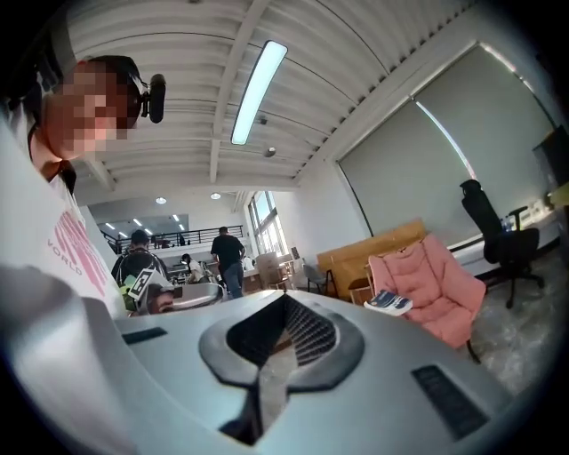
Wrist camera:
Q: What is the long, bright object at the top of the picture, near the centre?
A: A ceiling light
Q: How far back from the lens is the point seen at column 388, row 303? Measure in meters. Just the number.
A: 0.59
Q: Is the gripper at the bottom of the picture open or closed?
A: The gripper appears to be open, as there is a gap between its two dark jaws.
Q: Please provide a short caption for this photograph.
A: Wrist-camera view of a bright workspace
